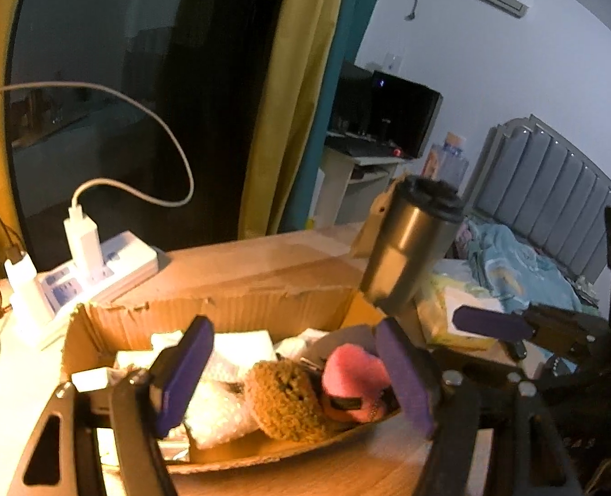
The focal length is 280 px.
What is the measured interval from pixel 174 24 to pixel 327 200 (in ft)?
2.916

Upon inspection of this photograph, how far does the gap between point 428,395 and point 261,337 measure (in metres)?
0.172

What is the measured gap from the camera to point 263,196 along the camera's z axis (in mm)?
855

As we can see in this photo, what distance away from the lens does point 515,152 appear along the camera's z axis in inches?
55.32

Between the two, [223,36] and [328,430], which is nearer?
[328,430]

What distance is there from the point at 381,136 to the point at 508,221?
112.4cm

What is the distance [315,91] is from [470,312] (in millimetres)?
811

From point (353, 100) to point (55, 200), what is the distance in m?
1.419

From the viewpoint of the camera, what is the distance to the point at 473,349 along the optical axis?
321 millimetres

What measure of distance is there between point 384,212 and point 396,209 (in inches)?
1.39

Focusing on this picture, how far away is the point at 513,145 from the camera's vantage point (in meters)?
1.395

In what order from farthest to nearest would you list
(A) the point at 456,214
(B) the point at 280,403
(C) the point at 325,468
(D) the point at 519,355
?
(D) the point at 519,355, (A) the point at 456,214, (C) the point at 325,468, (B) the point at 280,403

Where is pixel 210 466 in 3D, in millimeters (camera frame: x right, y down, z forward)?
(-50, 119, 110)

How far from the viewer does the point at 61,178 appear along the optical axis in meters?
0.427

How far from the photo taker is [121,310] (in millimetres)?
181

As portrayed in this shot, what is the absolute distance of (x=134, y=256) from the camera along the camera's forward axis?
281 millimetres

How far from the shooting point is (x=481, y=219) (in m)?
1.680

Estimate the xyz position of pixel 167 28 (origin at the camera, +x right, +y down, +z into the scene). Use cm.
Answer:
(-34.0, -55.9, 47.2)

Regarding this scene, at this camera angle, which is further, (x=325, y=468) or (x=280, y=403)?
(x=325, y=468)

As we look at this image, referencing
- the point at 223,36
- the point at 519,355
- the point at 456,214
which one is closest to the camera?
the point at 456,214

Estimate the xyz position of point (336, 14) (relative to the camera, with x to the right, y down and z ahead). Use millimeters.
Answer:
(107, -724, 633)

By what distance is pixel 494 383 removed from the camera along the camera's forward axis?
3.76 inches

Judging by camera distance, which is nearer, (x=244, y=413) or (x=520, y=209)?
(x=244, y=413)
